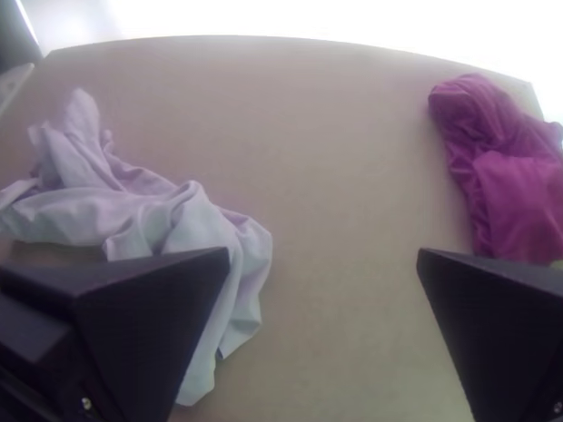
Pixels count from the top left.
Compute the depth of pixel (560, 366) in camera coordinates.
A. 3.4 centimetres
B. 1.7 centimetres
C. 2.4 centimetres
D. 1.2 centimetres
A. 3.4 centimetres
which is nearer, pixel (437, 417) or pixel (324, 140)
A. pixel (324, 140)
B. pixel (437, 417)
B. pixel (437, 417)
Which one is more distant from the lens: pixel (538, 105) or pixel (252, 13)?
A. pixel (538, 105)
B. pixel (252, 13)
B. pixel (252, 13)
What's the z-distance of pixel (488, 224) from the camera?
A. 47.7 centimetres
B. 26.7 centimetres
B. 26.7 centimetres
Estimate the camera's range to pixel (479, 135).
A. 8.1 centimetres
B. 12.8 centimetres
C. 31.3 centimetres
D. 20.0 centimetres
C. 31.3 centimetres
Estimate the true distance between pixel (538, 105) and pixel (252, 13).
A. 63.5 centimetres
B. 41.9 centimetres
A. 63.5 centimetres
